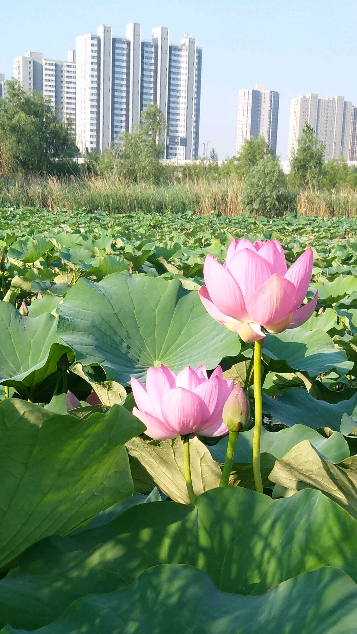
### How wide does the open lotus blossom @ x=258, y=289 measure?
0.19 m

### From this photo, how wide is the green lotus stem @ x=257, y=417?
0.01 m

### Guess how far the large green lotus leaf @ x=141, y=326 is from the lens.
2.03 m

